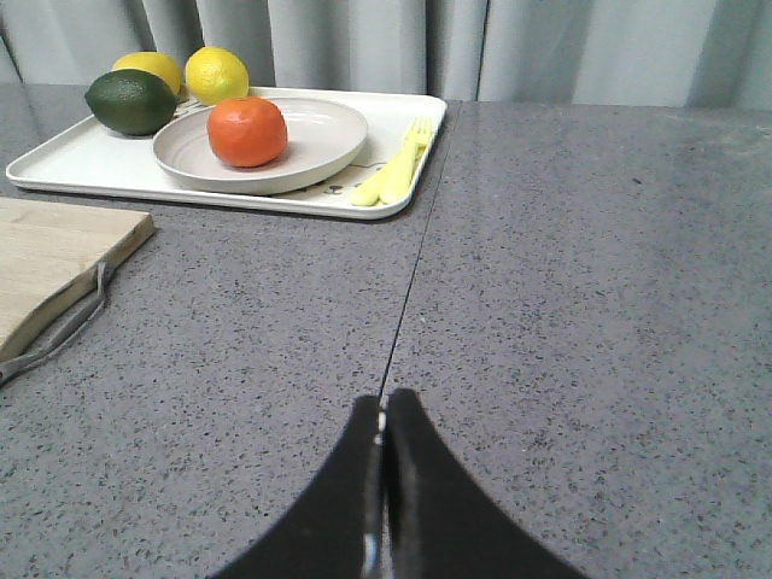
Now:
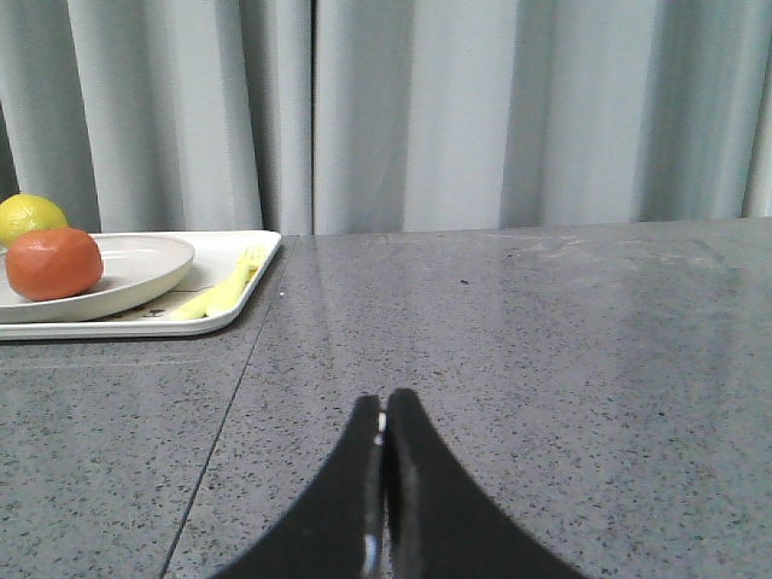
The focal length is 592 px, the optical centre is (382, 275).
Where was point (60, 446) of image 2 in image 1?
[274, 321]
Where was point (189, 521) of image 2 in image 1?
hidden
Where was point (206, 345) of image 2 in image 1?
[381, 231]
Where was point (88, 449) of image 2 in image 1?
[296, 326]
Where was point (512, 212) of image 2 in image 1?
[703, 89]
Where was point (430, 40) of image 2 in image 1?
out of view
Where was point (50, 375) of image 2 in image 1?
[255, 247]
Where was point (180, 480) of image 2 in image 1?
[370, 369]
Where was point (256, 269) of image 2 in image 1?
[424, 147]
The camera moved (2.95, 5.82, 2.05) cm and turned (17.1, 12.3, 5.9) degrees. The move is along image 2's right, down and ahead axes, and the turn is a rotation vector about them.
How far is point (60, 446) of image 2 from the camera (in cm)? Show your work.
In image 1: (274, 321)
Lens distortion: small
Without the rotation = (274, 321) rotated by (-17.1, -12.3, -5.9) degrees = (136, 539)
Shift in y = 539 − 446 = 93 px
Pixels from centre = 539 − 275 = 264 px
Depth = (focal length × move down − pixels from centre × move ahead) / shift = (592 × 5.82 − 264 × 2.05) / 93 = (3445.44 − 541.2) / 93 = 2904.24 / 93 = 31.2 cm
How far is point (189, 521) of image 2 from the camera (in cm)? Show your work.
In image 1: hidden, so can't triangulate
Depth by eye ≈ 25.4 cm
